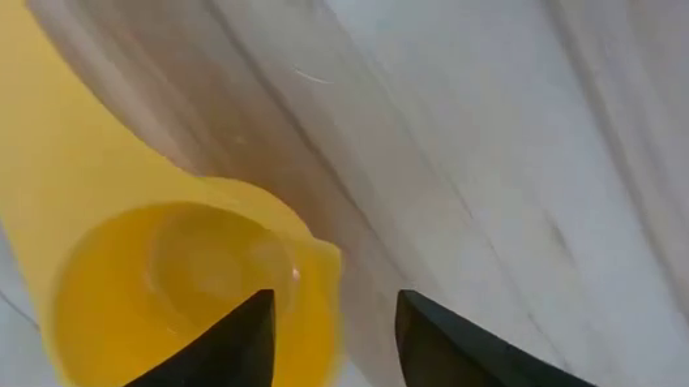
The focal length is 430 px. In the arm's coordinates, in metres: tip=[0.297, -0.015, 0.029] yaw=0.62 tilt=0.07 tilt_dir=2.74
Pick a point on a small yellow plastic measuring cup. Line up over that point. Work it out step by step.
Small yellow plastic measuring cup: pixel (149, 243)
Spot straight below the gripper: (334, 259)
Gap right in the picture ~ -0.061 m
Gap up in the picture ~ 0.008 m
Picture right, in the arm's axes = (cos(yaw), sin(yaw)) = (cos(0.62), sin(0.62)) = (0.814, 0.581)
Picture up, in the arm's axes = (-sin(yaw), cos(yaw)) = (-0.581, 0.814)
Move = gap right * picture right + gap up * picture up = -0.061 * (0.814, 0.581) + 0.008 * (-0.581, 0.814) = (-0.054, -0.029) m
Target = tip + move = (0.297, -0.015) + (-0.054, -0.029) = (0.243, -0.044) m
Length of the move = sqrt((-0.054)**2 + (-0.029)**2) = 0.061 m
Lined up before moving (within 0.02 m)? 0.061 >= 0.02, so no
